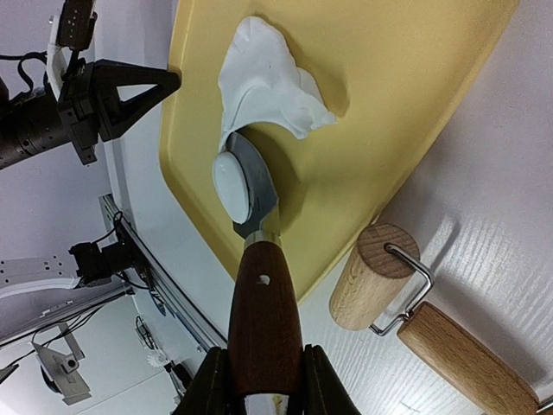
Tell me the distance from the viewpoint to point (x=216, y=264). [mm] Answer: 319 mm
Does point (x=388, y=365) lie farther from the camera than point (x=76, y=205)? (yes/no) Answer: no
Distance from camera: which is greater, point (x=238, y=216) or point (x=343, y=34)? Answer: point (x=238, y=216)
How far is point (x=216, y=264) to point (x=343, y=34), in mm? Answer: 260 mm
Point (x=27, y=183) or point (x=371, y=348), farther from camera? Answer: point (x=27, y=183)
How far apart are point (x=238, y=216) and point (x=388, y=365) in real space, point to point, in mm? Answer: 143 mm
